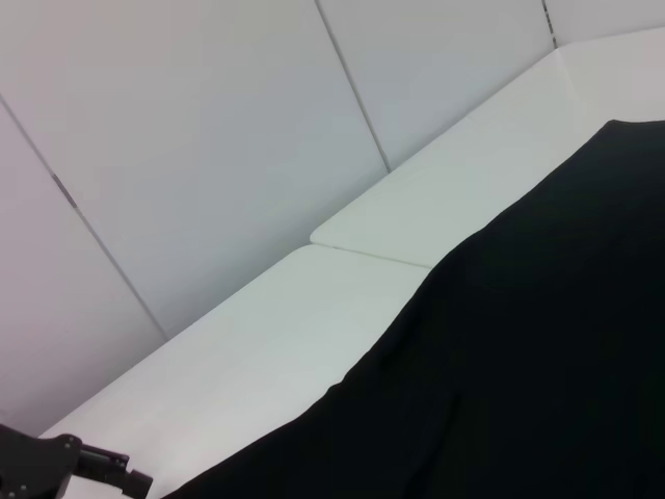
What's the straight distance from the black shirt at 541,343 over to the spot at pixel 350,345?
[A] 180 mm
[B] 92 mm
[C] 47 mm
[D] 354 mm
[A] 180 mm

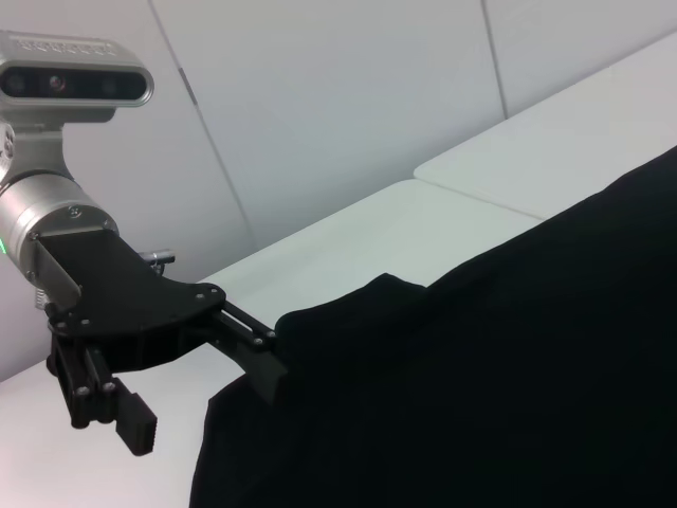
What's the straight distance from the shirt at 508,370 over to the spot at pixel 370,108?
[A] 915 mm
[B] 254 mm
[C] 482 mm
[C] 482 mm

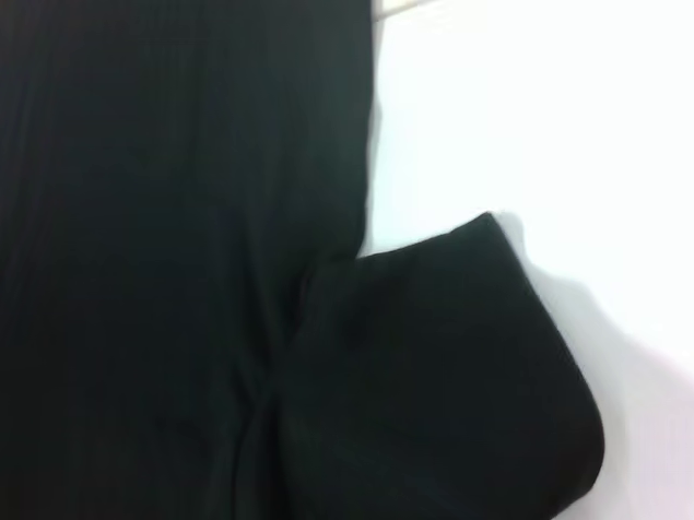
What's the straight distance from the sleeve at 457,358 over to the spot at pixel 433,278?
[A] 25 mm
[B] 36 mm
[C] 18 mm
[B] 36 mm

